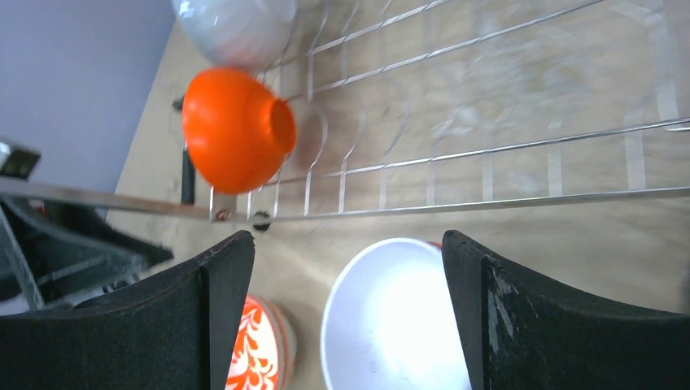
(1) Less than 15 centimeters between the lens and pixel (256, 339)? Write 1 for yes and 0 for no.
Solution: 0
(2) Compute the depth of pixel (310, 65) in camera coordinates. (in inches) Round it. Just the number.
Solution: 16
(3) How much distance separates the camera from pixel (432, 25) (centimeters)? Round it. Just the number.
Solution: 32
